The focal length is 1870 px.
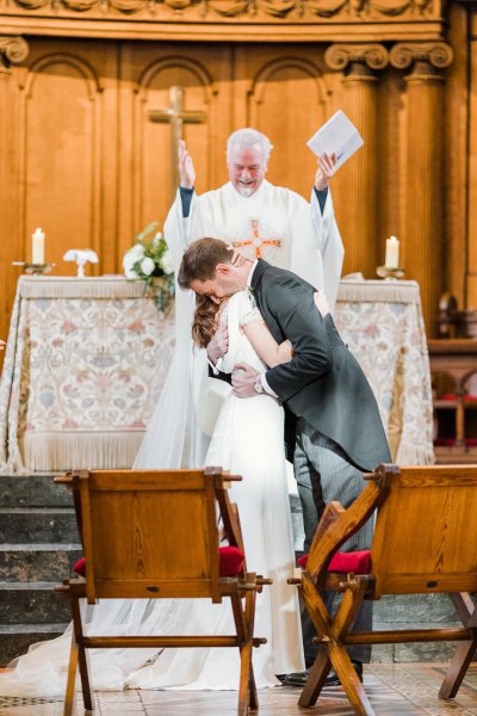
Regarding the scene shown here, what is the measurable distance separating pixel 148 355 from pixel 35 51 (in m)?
3.90

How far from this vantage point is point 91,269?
13.5 meters

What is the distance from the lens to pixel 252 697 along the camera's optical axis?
6.75 metres

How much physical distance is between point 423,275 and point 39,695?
6958 millimetres

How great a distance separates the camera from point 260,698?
703cm

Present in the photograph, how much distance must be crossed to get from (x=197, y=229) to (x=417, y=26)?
13.8ft

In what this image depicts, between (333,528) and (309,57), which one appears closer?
(333,528)

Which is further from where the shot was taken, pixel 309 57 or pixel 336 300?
pixel 309 57

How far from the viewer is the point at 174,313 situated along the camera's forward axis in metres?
10.5

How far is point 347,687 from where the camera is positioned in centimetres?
631

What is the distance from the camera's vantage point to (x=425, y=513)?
6302 mm

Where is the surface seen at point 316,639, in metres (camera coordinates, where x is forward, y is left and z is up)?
(6.57, -0.27, -0.99)

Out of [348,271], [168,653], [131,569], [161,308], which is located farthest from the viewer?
[348,271]

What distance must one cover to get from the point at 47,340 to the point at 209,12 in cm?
388

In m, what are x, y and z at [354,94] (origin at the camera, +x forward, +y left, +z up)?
(13.60, -0.84, 1.91)

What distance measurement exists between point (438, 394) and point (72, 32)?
3.65m

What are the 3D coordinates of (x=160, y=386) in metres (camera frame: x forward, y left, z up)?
(10.45, 0.44, -0.16)

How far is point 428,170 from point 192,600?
6.62 m

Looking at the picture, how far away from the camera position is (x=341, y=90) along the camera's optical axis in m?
13.7

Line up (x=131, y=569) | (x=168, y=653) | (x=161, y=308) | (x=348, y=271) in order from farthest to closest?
(x=348, y=271)
(x=161, y=308)
(x=168, y=653)
(x=131, y=569)

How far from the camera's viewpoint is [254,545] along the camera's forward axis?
24.1 ft

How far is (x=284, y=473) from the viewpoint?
7.47m

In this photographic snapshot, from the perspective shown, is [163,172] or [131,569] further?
[163,172]
